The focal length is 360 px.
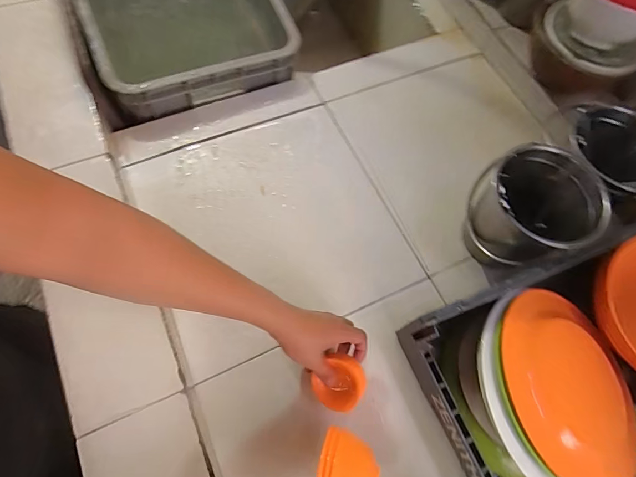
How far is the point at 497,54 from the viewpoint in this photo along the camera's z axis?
789mm

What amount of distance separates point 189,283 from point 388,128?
1.671 feet

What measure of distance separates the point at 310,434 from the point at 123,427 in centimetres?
23.7

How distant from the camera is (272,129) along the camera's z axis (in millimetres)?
701

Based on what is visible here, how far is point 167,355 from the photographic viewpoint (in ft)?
1.602

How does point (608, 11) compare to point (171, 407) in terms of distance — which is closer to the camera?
point (171, 407)

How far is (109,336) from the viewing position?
487mm

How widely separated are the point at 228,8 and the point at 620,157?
2.669 ft

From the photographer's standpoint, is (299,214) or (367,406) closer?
(367,406)

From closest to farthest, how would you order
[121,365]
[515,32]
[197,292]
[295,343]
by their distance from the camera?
[197,292], [295,343], [121,365], [515,32]

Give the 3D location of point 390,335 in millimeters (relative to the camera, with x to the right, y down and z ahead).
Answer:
(110, 149, 554)

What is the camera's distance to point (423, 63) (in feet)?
2.571

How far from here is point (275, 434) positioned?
0.485m

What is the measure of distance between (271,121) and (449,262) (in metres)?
0.421

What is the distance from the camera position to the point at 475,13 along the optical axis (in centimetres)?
80.3

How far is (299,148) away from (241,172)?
116mm

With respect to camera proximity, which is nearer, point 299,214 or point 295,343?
point 295,343

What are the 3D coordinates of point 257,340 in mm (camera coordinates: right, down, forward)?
(-89, 151, 531)

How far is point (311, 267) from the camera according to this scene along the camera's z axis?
1.947 ft

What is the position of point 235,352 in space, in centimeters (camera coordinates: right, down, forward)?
(-12.0, 16.6, 52.7)

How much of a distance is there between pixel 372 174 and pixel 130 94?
1.455ft

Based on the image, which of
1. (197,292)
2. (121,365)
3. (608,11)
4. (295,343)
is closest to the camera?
(197,292)

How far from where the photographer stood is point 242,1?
818 mm
